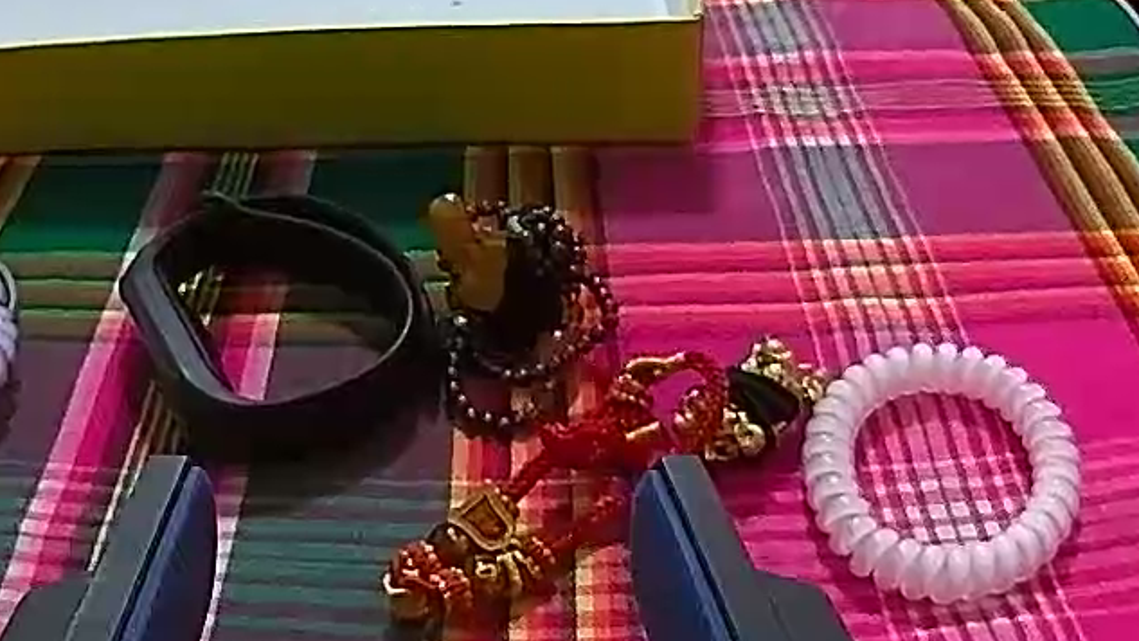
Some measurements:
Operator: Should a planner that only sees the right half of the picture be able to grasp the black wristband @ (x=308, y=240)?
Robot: No.
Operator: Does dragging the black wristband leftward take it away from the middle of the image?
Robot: Yes.
